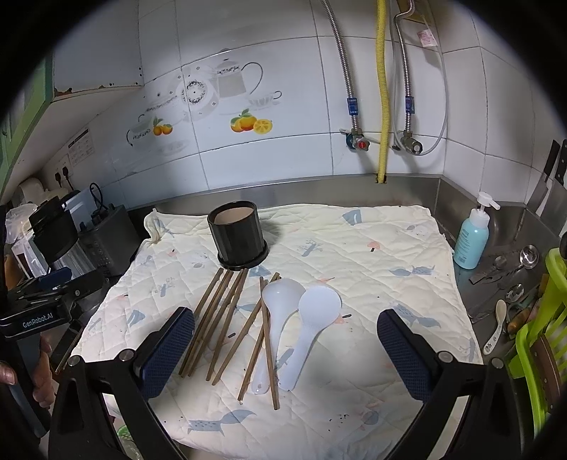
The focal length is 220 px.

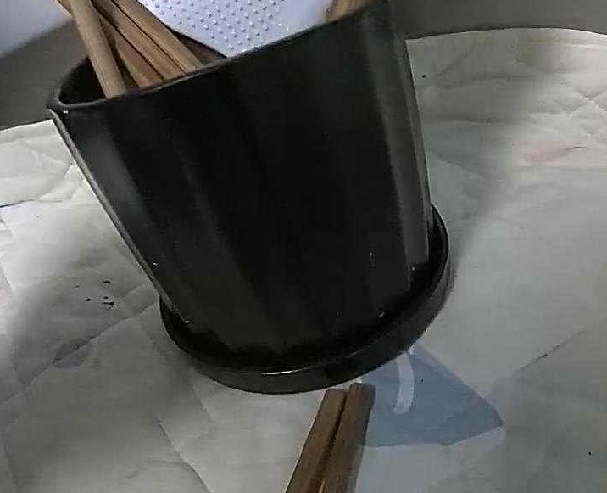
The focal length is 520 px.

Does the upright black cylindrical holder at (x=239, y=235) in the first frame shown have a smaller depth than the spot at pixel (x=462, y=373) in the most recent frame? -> nope
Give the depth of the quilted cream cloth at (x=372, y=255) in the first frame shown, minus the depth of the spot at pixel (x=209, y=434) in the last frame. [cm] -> 25.5
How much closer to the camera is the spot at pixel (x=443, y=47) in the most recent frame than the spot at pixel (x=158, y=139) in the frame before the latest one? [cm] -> 22.3
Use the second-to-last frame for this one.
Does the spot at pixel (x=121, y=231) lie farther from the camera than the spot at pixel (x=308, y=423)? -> yep
